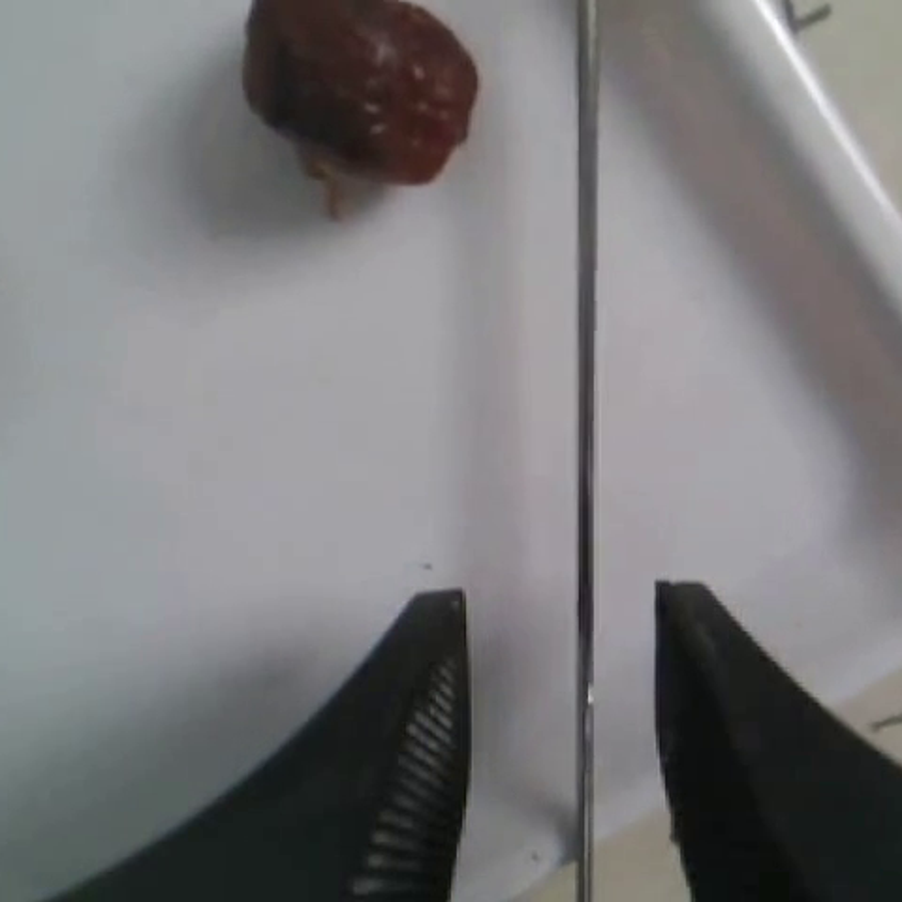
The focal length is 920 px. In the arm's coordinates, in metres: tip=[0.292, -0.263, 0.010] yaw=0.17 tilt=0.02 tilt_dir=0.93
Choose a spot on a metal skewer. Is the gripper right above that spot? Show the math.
Metal skewer: pixel (583, 775)
Going straight down, the gripper lands at: (553, 575)
Offset right in the image ≈ 0.004 m
Offset up in the image ≈ -0.034 m
Image right, in the arm's axes = (cos(yaw), sin(yaw)) = (cos(0.17), sin(0.17)) = (0.986, 0.169)
Image up, in the arm's axes = (-sin(yaw), cos(yaw)) = (-0.169, 0.986)
Move = offset right × image right + offset up × image up = 0.004 × (0.986, 0.169) + (-0.034) × (-0.169, 0.986) = (0.010, -0.033) m
New position = tip + move = (0.292, -0.263) + (0.010, -0.033) = (0.302, -0.296) m
Distance to move = √(0.010² + (-0.033)²) = 0.034 m
Lined up (within 0.02 m)? 0.034 ≥ 0.02, so no
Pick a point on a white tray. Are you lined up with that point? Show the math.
White tray: pixel (245, 421)
Going straight down, the gripper lands at: (553, 575)
Offset right in the image ≈ -0.045 m
Offset up in the image ≈ 0.024 m
Image right, in the arm's axes = (cos(yaw), sin(yaw)) = (cos(0.17), sin(0.17)) = (0.986, 0.169)
Image up, in the arm's axes = (-sin(yaw), cos(yaw)) = (-0.169, 0.986)
Move = offset right × image right + offset up × image up = -0.045 × (0.986, 0.169) + 0.024 × (-0.169, 0.986) = (-0.048, 0.016) m
New position = tip + move = (0.292, -0.263) + (-0.048, 0.016) = (0.244, -0.247) m
Distance to move = √((-0.048)² + 0.016²) = 0.051 m
Lined up (within 0.02 m)? 0.051 ≥ 0.02, so no
